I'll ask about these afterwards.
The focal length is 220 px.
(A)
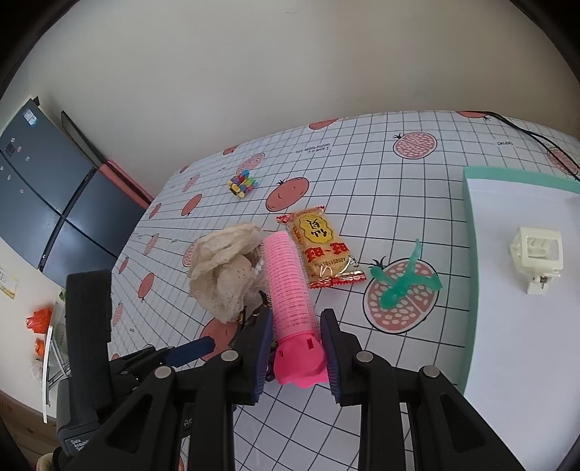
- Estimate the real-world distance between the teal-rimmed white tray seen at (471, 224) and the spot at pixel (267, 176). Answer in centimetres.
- 32.3 cm
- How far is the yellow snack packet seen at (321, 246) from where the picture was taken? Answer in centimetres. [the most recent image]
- 20.0 cm
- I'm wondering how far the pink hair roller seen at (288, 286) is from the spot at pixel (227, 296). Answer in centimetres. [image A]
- 10.2 cm
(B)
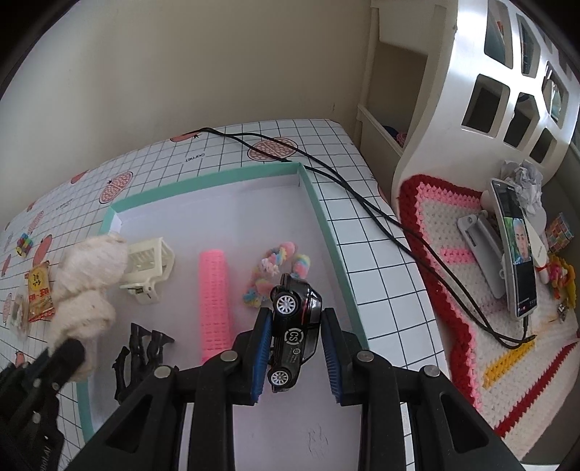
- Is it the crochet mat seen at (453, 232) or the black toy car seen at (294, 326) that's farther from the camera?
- the crochet mat
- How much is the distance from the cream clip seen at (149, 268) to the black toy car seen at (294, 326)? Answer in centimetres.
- 12.7 cm
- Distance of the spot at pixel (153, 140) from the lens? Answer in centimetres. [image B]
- 38.5 cm
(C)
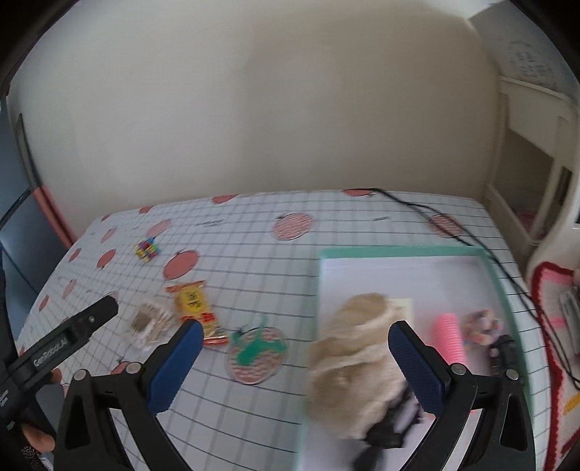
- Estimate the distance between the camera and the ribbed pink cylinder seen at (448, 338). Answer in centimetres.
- 16.3 cm
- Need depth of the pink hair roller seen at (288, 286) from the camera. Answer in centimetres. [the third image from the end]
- 12.9 cm
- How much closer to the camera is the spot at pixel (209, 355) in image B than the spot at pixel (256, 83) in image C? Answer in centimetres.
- 24.1 cm
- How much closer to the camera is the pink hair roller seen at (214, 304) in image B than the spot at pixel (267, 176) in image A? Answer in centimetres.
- 23.3 cm
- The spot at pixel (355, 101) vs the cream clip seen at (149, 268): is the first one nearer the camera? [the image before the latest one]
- no
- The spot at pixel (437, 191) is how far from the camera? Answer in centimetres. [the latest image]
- 44.2 cm
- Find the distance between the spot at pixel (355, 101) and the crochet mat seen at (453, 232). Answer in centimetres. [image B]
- 34.9 cm
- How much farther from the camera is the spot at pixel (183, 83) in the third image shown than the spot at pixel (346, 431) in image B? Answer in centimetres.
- 24.9 cm
